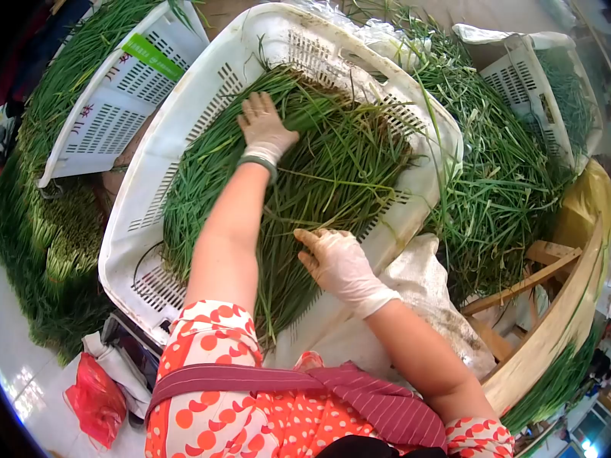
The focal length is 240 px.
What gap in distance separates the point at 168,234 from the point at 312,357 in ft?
1.519

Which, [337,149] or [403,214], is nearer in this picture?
[403,214]

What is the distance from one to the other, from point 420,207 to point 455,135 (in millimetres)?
146

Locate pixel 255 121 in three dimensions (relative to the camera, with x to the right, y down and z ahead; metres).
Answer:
(-0.094, -0.197, 0.395)

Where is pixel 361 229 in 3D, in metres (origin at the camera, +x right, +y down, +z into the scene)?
(0.115, 0.001, 0.478)

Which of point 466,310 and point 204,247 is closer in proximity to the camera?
point 204,247

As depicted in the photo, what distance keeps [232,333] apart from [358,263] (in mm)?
179

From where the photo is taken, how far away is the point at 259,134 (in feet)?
1.257

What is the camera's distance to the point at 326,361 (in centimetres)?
31.7

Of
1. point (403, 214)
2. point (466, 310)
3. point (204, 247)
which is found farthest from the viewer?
point (466, 310)

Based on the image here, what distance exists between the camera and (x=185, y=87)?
11.49 inches

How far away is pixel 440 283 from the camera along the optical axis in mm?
288

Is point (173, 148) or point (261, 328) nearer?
point (173, 148)

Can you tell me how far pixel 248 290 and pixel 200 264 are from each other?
0.061 meters

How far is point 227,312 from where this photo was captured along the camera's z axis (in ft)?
0.619

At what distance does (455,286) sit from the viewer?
0.533 metres

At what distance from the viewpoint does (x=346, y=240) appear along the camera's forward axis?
0.307 m

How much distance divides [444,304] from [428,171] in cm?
23.3

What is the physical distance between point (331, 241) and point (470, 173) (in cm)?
35.6

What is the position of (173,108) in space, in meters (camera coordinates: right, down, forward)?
(-0.223, -0.197, 0.305)

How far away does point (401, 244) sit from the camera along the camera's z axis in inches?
13.65

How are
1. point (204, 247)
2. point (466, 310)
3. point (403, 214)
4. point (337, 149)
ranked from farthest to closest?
point (466, 310) → point (337, 149) → point (403, 214) → point (204, 247)

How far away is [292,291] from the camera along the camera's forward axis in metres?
0.516
